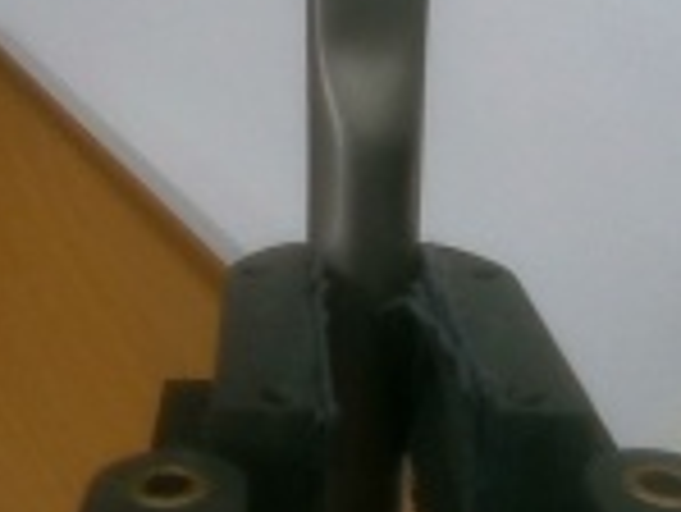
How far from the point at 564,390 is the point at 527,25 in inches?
9.78

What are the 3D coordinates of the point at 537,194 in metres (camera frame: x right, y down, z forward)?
(0.052, -0.017, 0.270)

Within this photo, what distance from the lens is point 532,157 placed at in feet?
0.912

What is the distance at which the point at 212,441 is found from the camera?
70mm

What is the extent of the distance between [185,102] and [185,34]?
3.4 cm

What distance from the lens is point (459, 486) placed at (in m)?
0.076

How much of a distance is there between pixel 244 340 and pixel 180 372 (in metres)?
0.189

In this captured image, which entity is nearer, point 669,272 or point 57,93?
point 669,272

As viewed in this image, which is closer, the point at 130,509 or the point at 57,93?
the point at 130,509

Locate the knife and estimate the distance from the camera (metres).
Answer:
(358, 52), 0.080 metres

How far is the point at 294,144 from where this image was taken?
30.6cm

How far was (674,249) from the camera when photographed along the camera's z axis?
25.0cm

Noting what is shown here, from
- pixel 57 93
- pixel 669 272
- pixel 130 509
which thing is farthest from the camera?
pixel 57 93

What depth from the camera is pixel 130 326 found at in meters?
0.276

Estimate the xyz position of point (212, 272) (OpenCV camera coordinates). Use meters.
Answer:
(-0.036, 0.004, 0.273)

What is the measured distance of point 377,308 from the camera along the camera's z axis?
86mm

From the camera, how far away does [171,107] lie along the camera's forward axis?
32.9cm

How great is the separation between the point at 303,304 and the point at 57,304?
221mm
